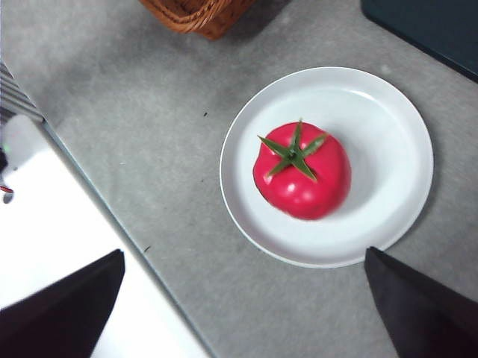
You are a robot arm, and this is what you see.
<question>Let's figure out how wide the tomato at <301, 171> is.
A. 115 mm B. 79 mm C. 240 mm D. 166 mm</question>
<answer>B</answer>
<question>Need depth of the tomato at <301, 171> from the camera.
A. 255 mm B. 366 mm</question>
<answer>A</answer>
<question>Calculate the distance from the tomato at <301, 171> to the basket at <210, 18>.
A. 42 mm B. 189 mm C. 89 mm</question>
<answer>B</answer>
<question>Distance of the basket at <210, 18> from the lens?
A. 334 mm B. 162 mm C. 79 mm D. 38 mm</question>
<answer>A</answer>
